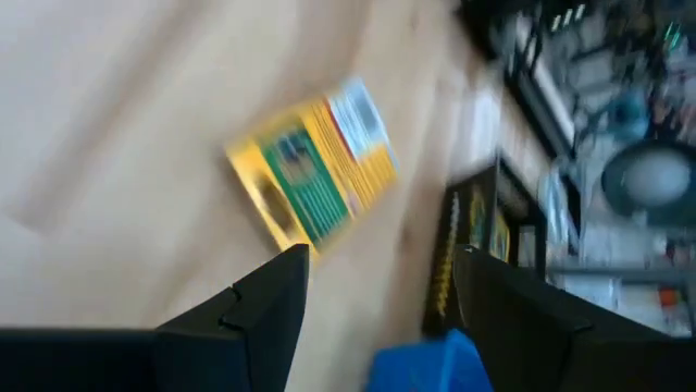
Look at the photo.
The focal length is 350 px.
Pixel 265,87 and pixel 555,283 differ in depth, and the closer of them is pixel 265,87.
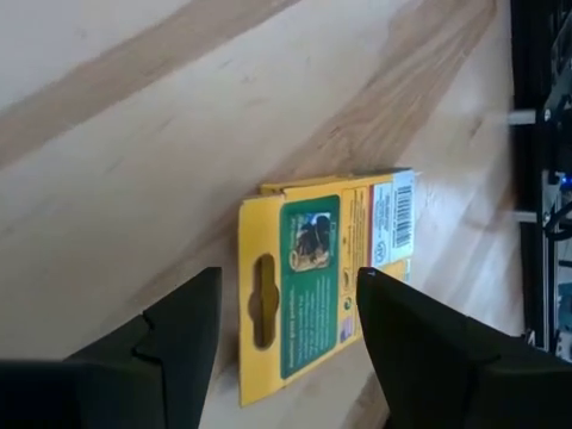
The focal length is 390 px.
Pixel 311,290 and pixel 66,308 differ in depth, and the closer of them is pixel 66,308.
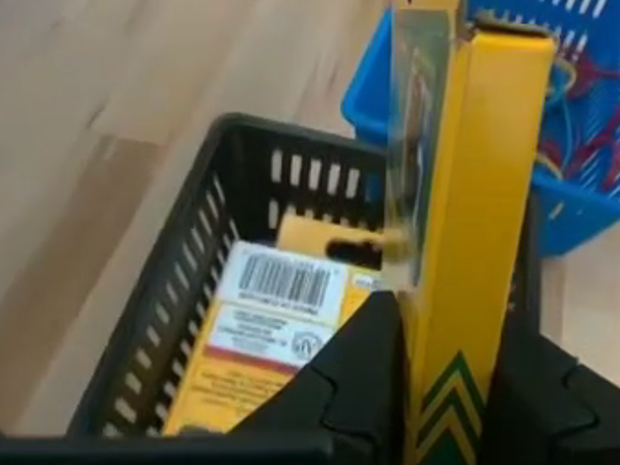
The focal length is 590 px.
Pixel 397,389 and pixel 22,317 differ in depth, and the closer of them is pixel 397,389.
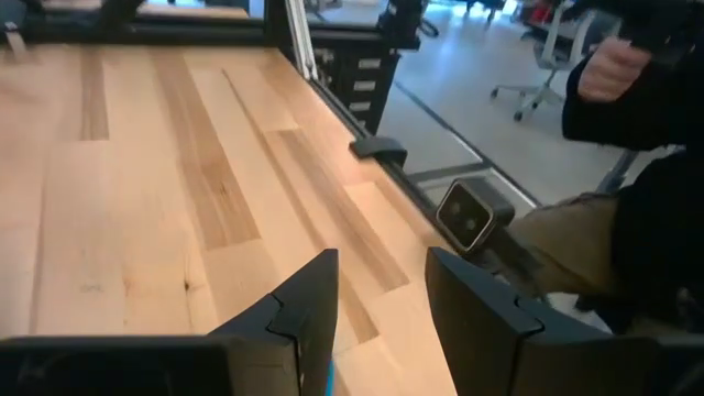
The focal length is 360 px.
Pixel 460,163 and pixel 102,330 differ in depth, and the closer of them is pixel 102,330.
